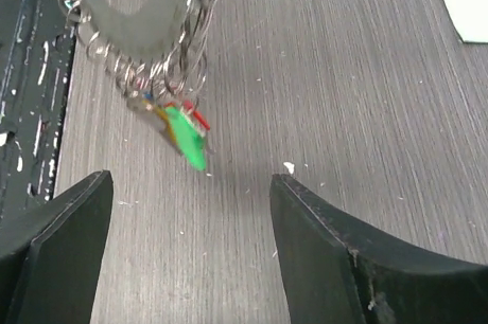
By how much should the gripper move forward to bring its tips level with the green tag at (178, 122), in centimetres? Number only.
5.2
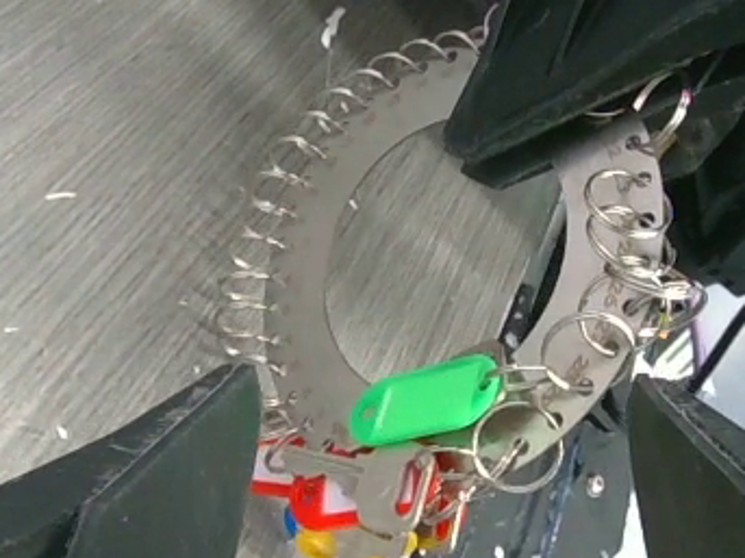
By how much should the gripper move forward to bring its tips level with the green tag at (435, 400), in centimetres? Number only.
3.2
